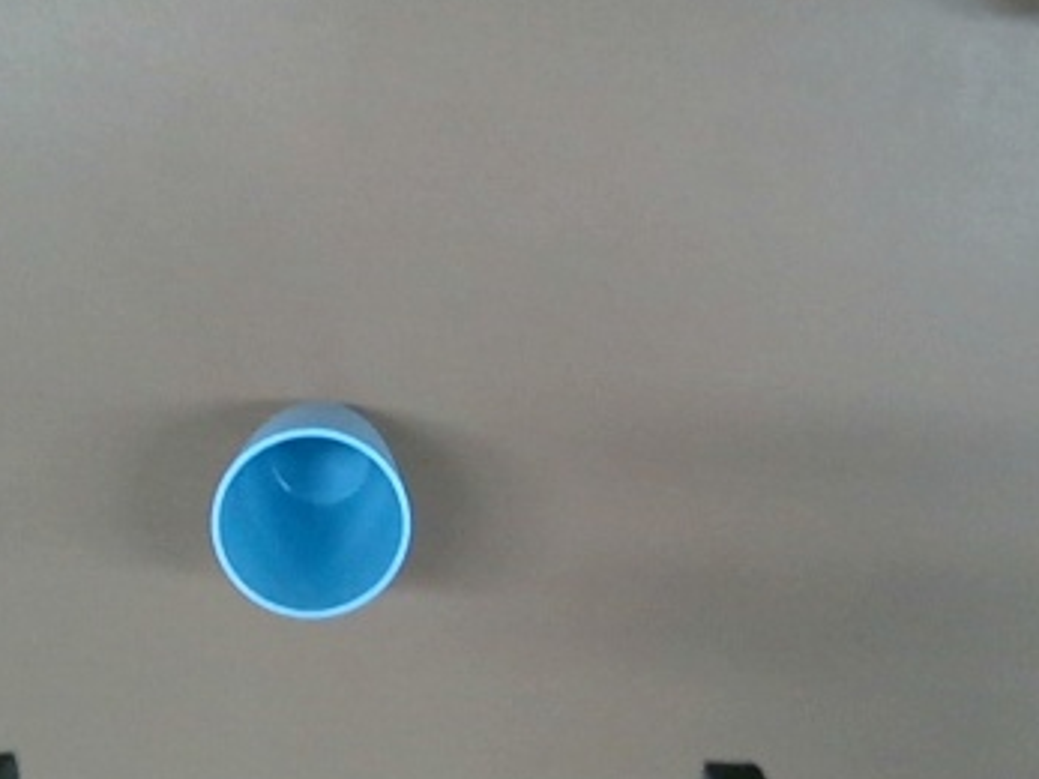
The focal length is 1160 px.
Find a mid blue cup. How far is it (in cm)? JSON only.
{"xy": [312, 513], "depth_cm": 54.9}
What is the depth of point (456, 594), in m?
0.57
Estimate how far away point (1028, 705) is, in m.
0.59
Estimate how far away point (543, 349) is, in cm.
55.1
